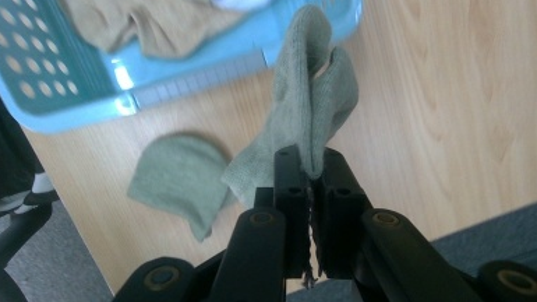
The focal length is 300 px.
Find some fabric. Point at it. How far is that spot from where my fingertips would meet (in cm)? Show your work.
Where the fingertips would meet: pixel (299, 175), depth ≈ 11.2 cm
Fabric: pixel (176, 185), depth ≈ 26.1 cm
Ahead = object depth - fingertip depth = 26.1 - 11.2 = 14.9 cm
Right of the fingertips ≈ -9.4 cm
Down from the fingertips ≈ 1.7 cm
Total distance = sqrt(ahead^2 + right^2 + down^2) = sqrt(14.9^2 + (-9.4)^2 + 1.7^2) = 17.7 cm
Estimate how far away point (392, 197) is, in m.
0.310
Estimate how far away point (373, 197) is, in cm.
30.7
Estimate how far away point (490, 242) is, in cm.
109.9
